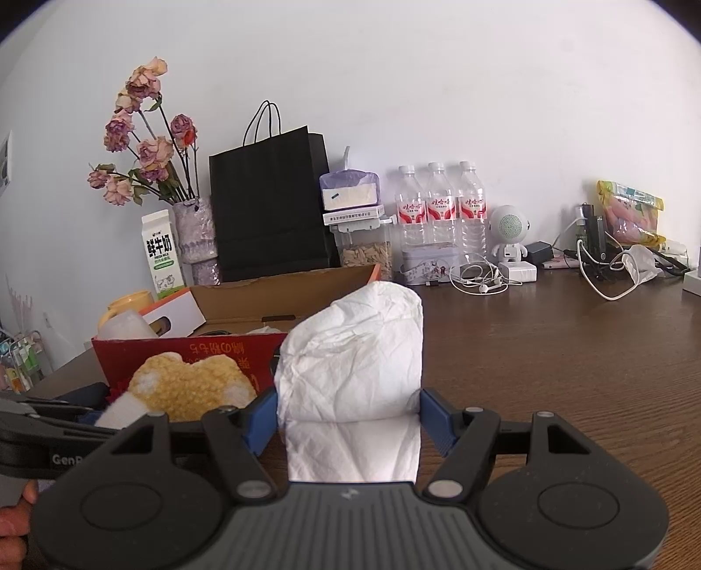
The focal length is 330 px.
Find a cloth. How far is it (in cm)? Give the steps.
Location: (349, 368)
Edge pixels: (274, 379), (420, 383)
Size in the image = √((420 - 274)² + (383 - 379)²) = 146 px
Physical size ≈ 6.3 cm
Distance from the camera = focal length × physical size / size in the image = 330 × 6.3 / 146 = 14.2 cm
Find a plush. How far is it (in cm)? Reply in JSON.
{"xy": [174, 386], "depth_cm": 18.1}
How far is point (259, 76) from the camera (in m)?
0.61
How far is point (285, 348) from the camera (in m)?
0.14
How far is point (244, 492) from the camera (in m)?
0.05
